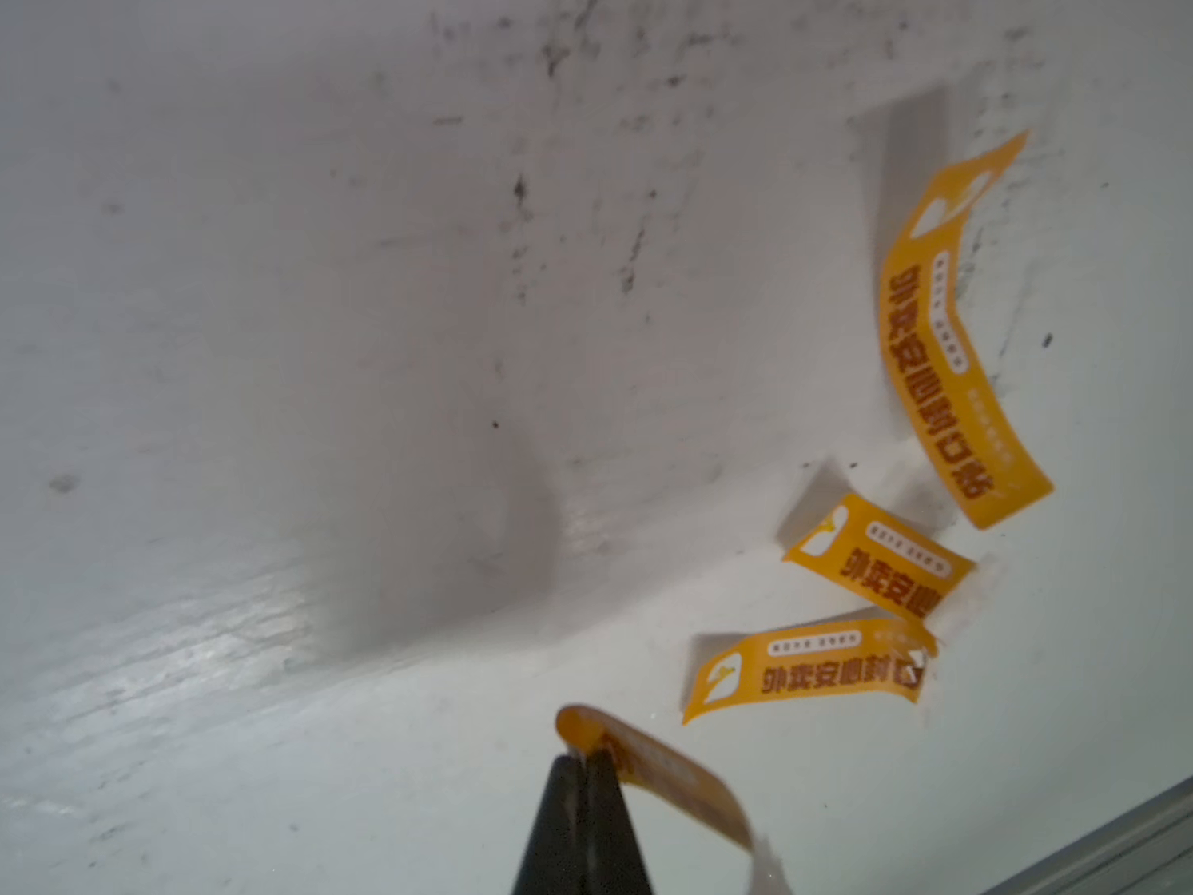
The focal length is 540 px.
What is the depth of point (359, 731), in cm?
11.1
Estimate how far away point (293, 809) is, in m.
0.112
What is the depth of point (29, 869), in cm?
10.0
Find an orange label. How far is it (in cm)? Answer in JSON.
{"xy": [993, 477], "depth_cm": 11.5}
